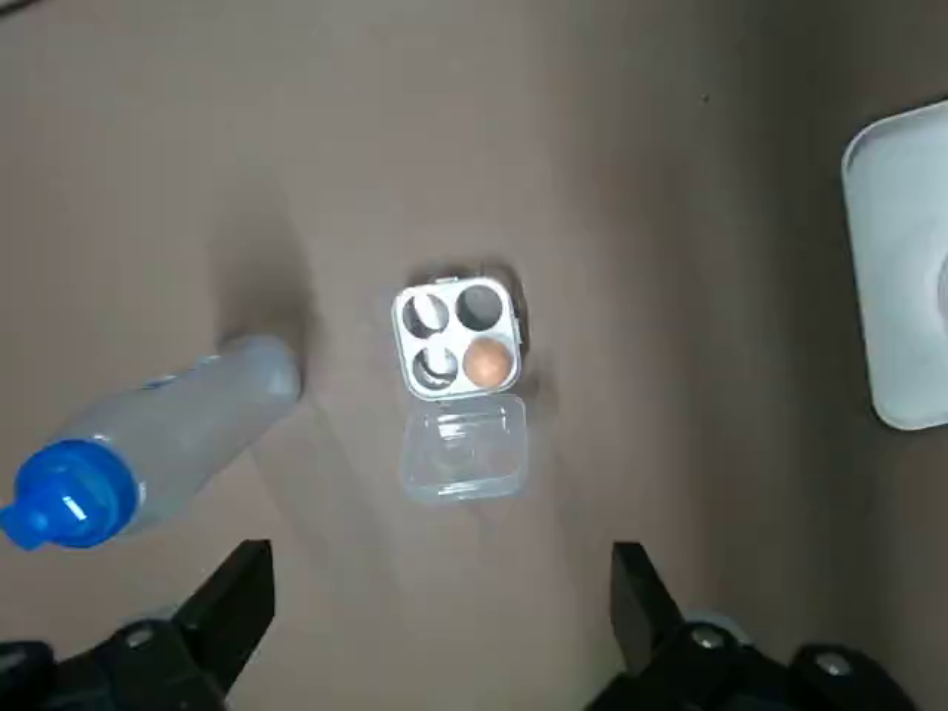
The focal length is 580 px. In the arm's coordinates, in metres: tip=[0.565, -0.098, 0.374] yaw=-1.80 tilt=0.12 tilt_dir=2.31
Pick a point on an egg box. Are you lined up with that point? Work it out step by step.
Egg box: at (455, 338)
Going straight down, the gripper lands at: (502, 330)
Offset right in the image ≈ -0.040 m
Offset up in the image ≈ -0.007 m
Image right, in the arm's axes = (cos(yaw), sin(yaw)) = (cos(-1.80), sin(-1.80)) = (-0.227, -0.974)
Image up, in the arm's axes = (-sin(yaw), cos(yaw)) = (0.974, -0.227)
Move = offset right × image right + offset up × image up = -0.040 × (-0.227, -0.974) + (-0.007) × (0.974, -0.227) = (0.002, 0.041) m
New position = tip + move = (0.565, -0.098) + (0.002, 0.041) = (0.567, -0.057) m
Length of the move = √(0.002² + 0.041²) = 0.041 m
Lined up (within 0.02 m)? 0.041 ≥ 0.02, so no
